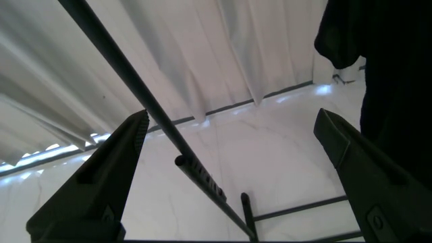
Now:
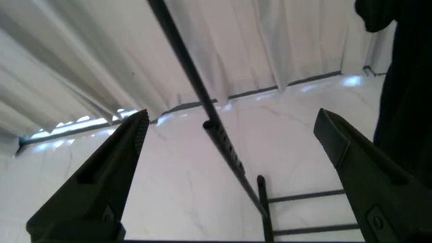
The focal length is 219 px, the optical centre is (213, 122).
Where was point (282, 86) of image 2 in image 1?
[258, 99]
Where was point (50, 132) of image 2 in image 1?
[14, 164]
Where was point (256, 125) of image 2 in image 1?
[236, 141]
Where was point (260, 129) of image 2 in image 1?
[240, 145]
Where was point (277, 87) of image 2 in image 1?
[252, 100]
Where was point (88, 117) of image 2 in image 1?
[58, 145]
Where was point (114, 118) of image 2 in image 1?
[87, 144]
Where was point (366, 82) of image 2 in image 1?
[337, 90]
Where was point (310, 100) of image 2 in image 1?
[287, 112]
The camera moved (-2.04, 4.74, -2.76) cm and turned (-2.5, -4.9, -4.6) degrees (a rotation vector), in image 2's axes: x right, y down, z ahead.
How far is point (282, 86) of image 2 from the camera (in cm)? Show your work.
In image 1: (258, 99)
Lens distortion: small
Without the rotation = (258, 99) rotated by (2.5, 4.9, 4.6) degrees = (280, 93)
Parallax in y = 93 − 86 = 7 px, too small to triangulate
Estimated depth ≈ 136.2 cm
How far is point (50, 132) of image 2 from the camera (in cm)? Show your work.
In image 1: (14, 164)
Lens distortion: small
Without the rotation = (14, 164) rotated by (2.5, 4.9, 4.6) degrees = (45, 137)
Parallax in x = 45 − 50 = -5 px, too small to triangulate
Estimated depth ≈ 190.5 cm
